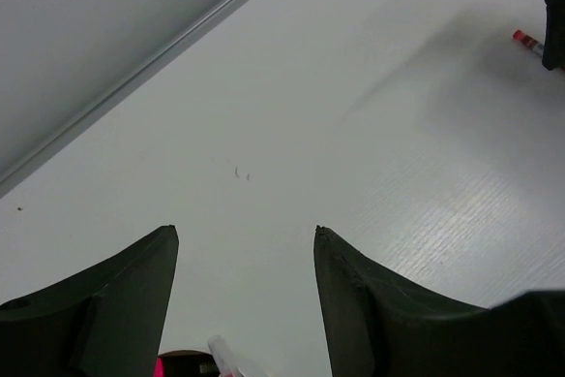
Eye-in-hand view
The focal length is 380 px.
Sideways adjustment for the pen at (x=222, y=353)? In cm, please.
left 2.1
Tell me the distance from the viewpoint to the pen at (x=222, y=353). In cm, please. Digits only.
28.7
